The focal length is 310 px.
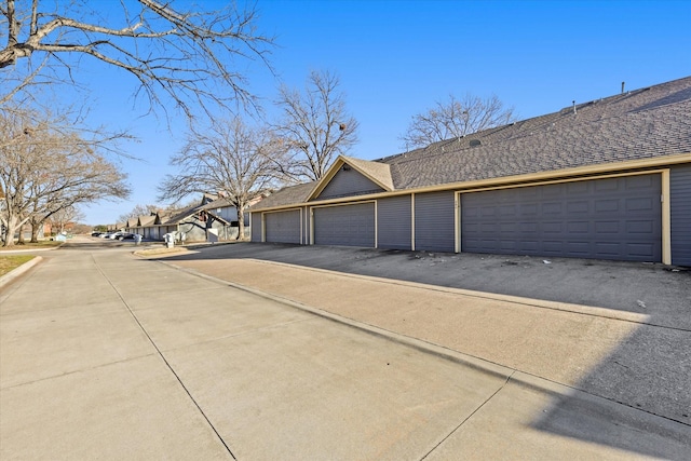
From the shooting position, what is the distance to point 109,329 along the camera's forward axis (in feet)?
15.9

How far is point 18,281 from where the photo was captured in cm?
995

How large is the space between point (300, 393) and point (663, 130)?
11.7 metres

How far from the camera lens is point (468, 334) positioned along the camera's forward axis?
4.28 m

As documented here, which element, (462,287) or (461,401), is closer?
(461,401)

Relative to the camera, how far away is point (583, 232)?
8.89 m

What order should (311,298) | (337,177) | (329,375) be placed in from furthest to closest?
(337,177) → (311,298) → (329,375)

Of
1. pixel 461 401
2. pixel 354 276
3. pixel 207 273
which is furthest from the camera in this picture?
pixel 207 273

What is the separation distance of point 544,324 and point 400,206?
9510mm

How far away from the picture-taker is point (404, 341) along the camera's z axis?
13.5 ft

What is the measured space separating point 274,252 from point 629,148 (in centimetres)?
1481

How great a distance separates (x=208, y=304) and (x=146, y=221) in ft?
217

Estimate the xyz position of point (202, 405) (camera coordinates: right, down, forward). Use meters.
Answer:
(-1.26, 1.54, 2.72)

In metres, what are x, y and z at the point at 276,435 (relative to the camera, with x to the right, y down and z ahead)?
(-0.51, 1.53, 2.30)

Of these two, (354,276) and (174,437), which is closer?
(174,437)

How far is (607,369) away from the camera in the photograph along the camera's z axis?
318 centimetres

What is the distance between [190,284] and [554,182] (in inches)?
441

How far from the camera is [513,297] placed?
5852mm

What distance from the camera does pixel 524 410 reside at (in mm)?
2580

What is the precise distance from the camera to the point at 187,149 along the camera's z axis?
2883 cm

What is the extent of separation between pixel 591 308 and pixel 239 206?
3088 cm

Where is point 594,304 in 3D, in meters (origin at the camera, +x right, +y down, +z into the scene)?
(4.14, 1.24, 5.14)

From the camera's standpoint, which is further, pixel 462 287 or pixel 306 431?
pixel 462 287
